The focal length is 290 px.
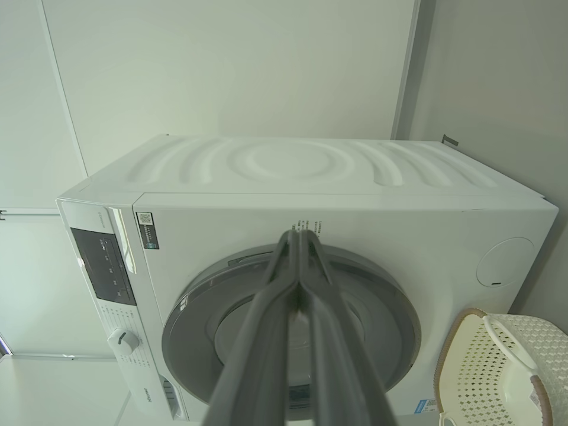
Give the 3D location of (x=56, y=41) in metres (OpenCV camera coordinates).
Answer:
(-0.728, -0.549, 0.917)

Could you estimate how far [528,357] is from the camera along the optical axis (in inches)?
14.79

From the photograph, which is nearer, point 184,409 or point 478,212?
point 478,212

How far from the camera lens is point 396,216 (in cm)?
41.7

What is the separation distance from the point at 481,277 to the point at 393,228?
7.77 inches

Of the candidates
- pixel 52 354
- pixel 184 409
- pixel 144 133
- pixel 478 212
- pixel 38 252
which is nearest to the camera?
pixel 478 212

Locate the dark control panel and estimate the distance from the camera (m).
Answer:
[102,266], 0.462 m

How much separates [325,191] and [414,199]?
0.440 feet

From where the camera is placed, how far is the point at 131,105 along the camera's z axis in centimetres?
99.9

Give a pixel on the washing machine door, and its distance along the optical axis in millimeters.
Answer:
(383, 319), 474 millimeters

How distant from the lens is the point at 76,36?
0.91 m

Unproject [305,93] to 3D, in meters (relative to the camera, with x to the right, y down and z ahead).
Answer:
(0.069, -0.386, 0.943)

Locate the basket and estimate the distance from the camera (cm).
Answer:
(525,366), 36.6 cm

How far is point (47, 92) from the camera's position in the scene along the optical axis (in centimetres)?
98.8

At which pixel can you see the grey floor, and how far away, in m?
(561, 88), 0.459 m

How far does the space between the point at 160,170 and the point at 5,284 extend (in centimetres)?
149.4

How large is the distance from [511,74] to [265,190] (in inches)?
21.60

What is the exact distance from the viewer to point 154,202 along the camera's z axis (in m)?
0.41

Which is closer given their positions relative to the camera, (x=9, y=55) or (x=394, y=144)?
(x=394, y=144)

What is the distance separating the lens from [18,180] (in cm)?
113.9

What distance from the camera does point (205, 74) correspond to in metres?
0.94
